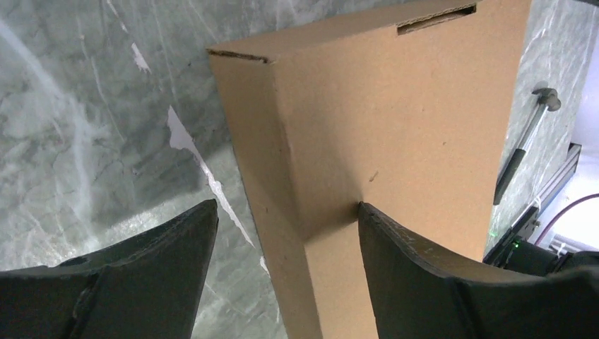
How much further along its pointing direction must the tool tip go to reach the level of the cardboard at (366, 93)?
That'd be 2.5 cm.
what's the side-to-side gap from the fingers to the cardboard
3.4 cm right, more or less.
